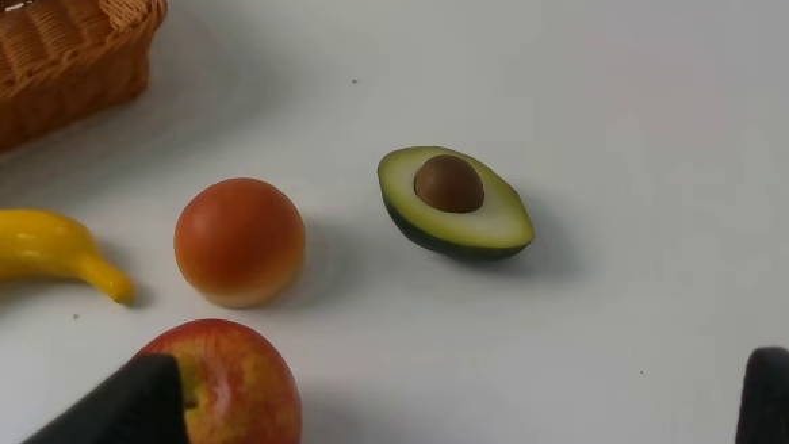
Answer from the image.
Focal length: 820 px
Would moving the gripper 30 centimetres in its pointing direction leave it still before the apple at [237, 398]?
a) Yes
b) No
b
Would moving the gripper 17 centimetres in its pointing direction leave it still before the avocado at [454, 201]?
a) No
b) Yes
b
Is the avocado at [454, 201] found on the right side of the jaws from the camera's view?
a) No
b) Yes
b
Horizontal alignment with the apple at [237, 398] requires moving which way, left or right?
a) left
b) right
a
